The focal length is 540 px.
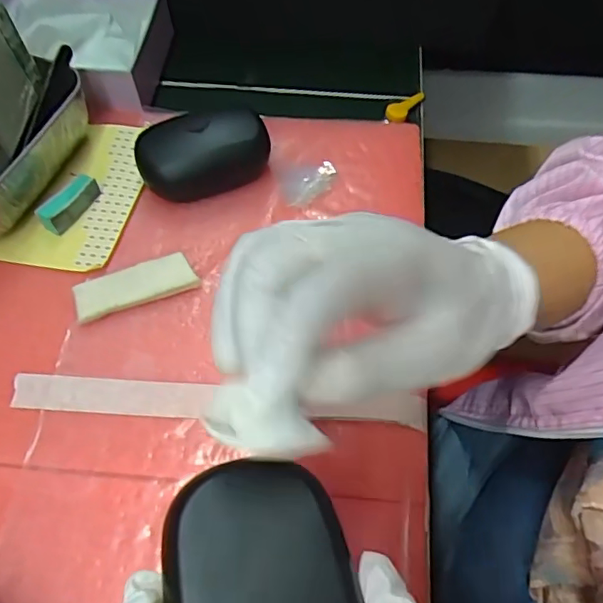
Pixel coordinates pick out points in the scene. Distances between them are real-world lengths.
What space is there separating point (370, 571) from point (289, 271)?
0.097 m

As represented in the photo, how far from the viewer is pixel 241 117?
356mm

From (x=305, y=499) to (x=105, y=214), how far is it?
0.250m

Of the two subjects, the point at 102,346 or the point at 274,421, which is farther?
the point at 102,346

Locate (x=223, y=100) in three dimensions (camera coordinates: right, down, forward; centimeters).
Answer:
(-6.2, -16.0, 43.2)

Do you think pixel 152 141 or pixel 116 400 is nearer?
pixel 116 400

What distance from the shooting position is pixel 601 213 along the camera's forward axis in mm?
268

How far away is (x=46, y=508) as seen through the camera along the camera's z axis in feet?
0.865

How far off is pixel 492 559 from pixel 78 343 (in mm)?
273

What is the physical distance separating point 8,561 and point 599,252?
31.6cm

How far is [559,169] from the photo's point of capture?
0.295 meters

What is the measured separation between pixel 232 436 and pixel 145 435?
13.4 centimetres

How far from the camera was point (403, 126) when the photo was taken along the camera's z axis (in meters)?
0.395

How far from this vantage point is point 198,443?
0.278m

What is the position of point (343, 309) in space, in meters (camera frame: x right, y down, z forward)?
(0.014, 0.003, 0.178)

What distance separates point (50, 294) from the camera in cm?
32.0

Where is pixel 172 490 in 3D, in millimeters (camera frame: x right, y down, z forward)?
(-63, 93, 266)

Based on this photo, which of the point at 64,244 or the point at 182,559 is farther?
the point at 64,244

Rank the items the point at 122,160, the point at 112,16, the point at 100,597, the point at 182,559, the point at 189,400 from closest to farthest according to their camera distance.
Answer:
1. the point at 182,559
2. the point at 100,597
3. the point at 189,400
4. the point at 122,160
5. the point at 112,16

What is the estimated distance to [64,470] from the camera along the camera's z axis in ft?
0.893

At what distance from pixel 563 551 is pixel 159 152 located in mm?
308

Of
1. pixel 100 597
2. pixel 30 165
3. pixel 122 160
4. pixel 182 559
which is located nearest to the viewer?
pixel 182 559

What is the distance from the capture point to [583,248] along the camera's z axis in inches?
10.42
